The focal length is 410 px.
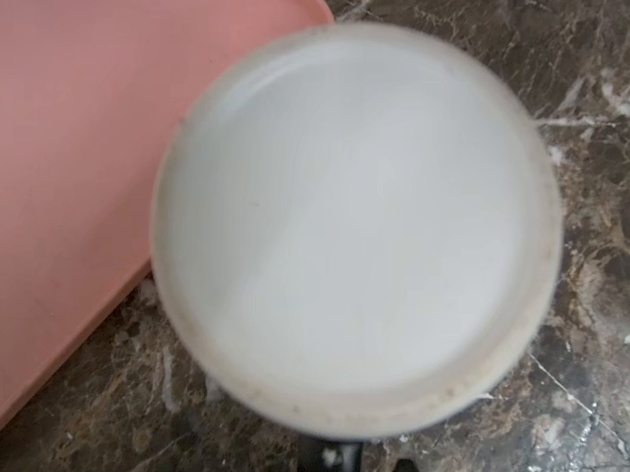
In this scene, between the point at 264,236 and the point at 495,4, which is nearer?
the point at 264,236

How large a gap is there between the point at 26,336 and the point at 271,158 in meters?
0.15

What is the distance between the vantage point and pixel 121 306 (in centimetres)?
17.2

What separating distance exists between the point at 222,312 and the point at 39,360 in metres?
0.14

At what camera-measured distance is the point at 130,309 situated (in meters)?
0.17

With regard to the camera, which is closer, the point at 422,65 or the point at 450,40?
the point at 422,65

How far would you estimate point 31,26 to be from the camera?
0.22 meters

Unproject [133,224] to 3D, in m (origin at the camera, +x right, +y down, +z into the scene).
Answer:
(-0.077, -0.004, 0.180)

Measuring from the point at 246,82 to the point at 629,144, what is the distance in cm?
18.1

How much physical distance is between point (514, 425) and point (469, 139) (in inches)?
4.71

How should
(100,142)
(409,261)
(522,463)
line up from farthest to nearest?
(100,142)
(522,463)
(409,261)

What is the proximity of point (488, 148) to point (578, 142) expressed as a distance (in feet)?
0.46

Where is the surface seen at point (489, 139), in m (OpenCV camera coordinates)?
(0.031, -0.016, 0.070)

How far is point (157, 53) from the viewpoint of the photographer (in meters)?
0.20

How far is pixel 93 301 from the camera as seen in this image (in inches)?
6.74

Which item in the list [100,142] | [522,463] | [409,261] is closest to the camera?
[409,261]

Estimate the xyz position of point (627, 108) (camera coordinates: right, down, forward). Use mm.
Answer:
(143, -54, 178)

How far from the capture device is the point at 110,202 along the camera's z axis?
0.18m

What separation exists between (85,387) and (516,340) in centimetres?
16.4

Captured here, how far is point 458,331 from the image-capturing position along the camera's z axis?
62 millimetres

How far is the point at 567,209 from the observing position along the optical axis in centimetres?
16.7

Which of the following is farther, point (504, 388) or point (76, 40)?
point (76, 40)

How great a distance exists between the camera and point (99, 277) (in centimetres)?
17.4
